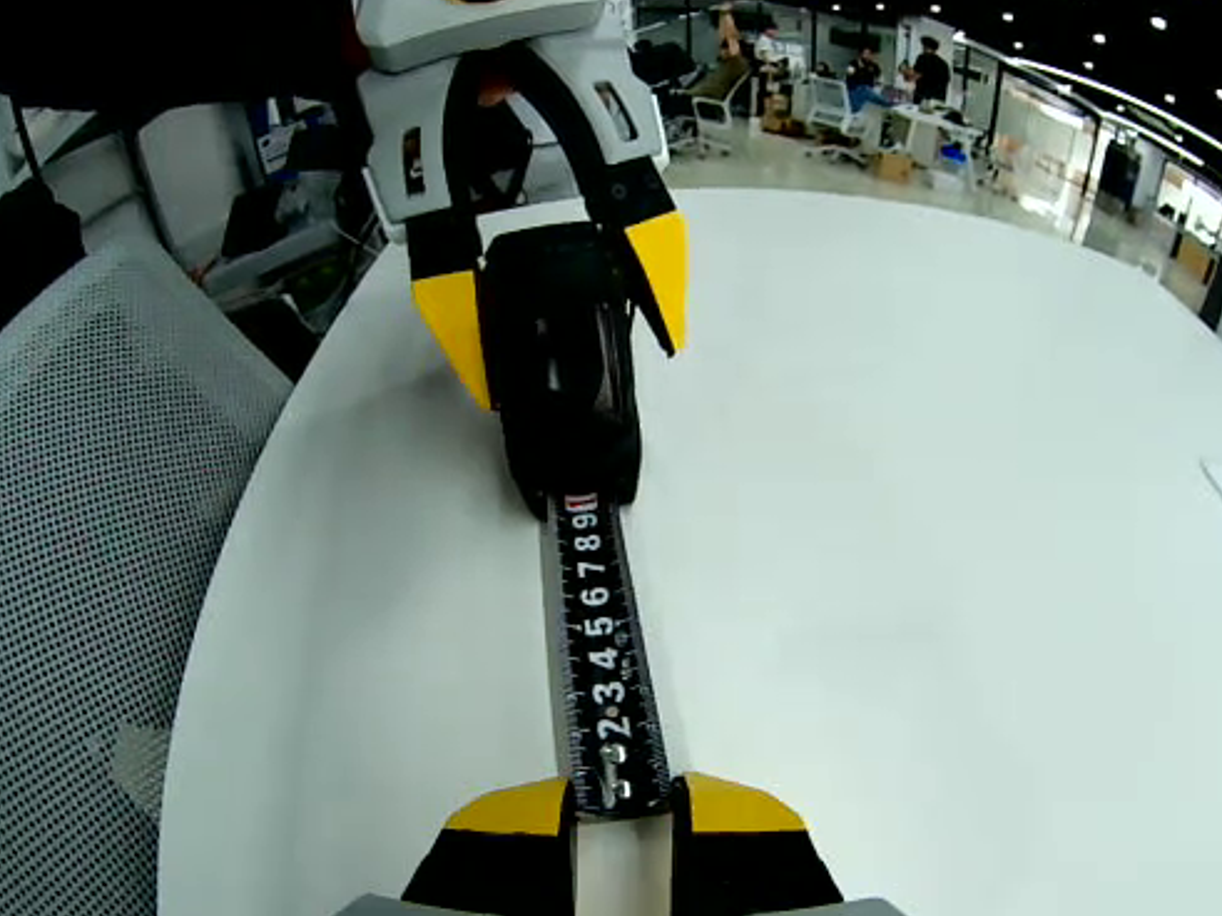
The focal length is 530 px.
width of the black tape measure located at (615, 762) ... 2.3 cm
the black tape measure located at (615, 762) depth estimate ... 11.9 cm
